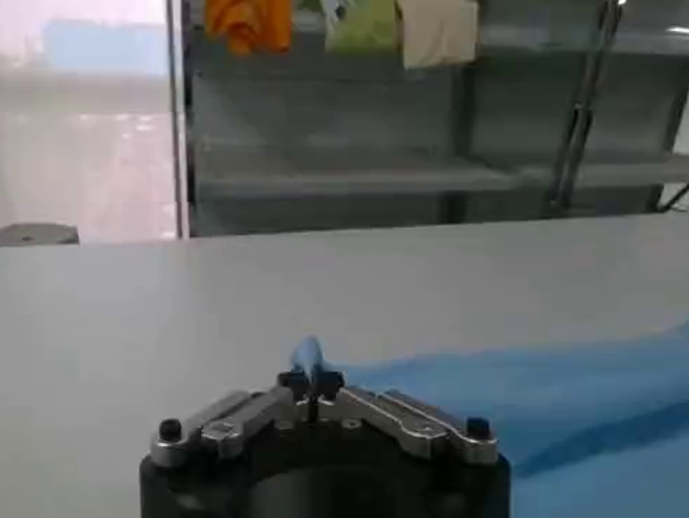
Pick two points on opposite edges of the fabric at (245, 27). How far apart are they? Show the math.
Physical span ~ 17.8 cm
Edges: (205, 27), (291, 27)
Span in the image = 291 - 205 = 86 px
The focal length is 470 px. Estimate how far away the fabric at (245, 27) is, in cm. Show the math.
Distance from the camera = focal length * physical span / span in the image = 470 * 17.8 / 86 = 97.3 cm
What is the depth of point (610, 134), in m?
1.744
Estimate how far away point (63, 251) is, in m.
0.509
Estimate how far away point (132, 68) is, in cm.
143.9
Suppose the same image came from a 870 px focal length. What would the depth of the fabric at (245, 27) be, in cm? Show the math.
Distance from the camera = focal length * physical span / span in the image = 870 * 17.8 / 86 = 180.1 cm
